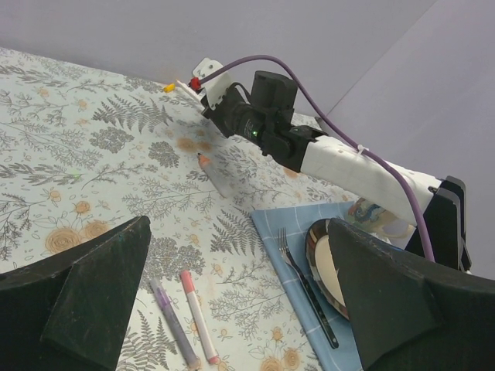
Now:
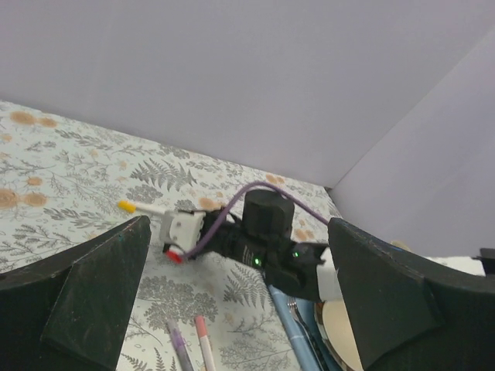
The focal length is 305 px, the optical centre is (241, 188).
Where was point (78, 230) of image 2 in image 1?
[34, 188]
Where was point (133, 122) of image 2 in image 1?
[89, 50]
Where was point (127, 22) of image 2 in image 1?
out of view
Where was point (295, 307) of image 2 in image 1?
[286, 250]
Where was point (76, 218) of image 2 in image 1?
[30, 173]
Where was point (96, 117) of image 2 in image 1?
[41, 46]
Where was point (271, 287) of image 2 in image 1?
[261, 231]
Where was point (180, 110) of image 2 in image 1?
[145, 33]
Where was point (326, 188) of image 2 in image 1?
[318, 116]
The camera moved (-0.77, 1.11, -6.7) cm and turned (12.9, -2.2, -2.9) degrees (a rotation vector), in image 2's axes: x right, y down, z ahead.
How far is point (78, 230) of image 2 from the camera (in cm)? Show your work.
Same point in image 1: (34, 188)
Lens distortion: small
With the camera's turn undone = (34, 188) rotated by (-12.9, 2.2, 2.9) degrees = (45, 247)
Disparity in x = 45 − 78 = -33 px
Pixels from centre = 45 − 241 = -196 px
Depth = (focal length × move right − pixels from centre × move ahead) ÷ disparity = (305 × (-0.77) − (-196) × (-6.7)) ÷ (-33) = (-234.85 − 1313.2) ÷ (-33) = -1548.05 ÷ (-33) = 46.9 cm
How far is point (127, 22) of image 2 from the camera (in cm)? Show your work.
Same point in image 1: out of view, so can't triangulate
Depth by eye ≈ 54.8 cm
